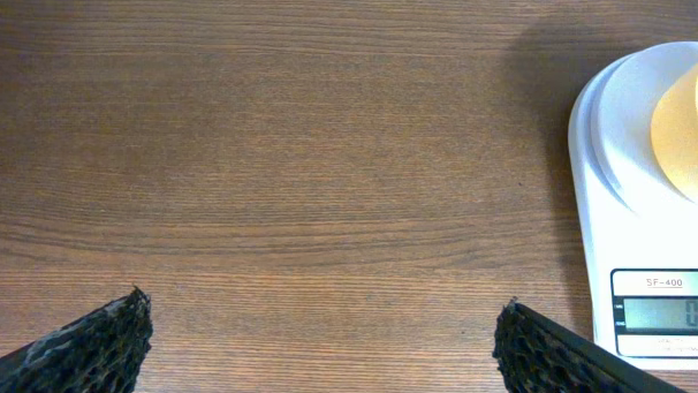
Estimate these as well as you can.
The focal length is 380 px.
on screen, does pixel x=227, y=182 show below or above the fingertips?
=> above
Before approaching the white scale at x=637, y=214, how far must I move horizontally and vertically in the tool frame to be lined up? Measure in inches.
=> 8.1in to the right, then 2.0in down
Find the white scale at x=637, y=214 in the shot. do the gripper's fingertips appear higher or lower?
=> lower
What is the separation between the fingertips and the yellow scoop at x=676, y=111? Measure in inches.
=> 9.8in
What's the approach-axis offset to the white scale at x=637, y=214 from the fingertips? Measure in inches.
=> 5.6in
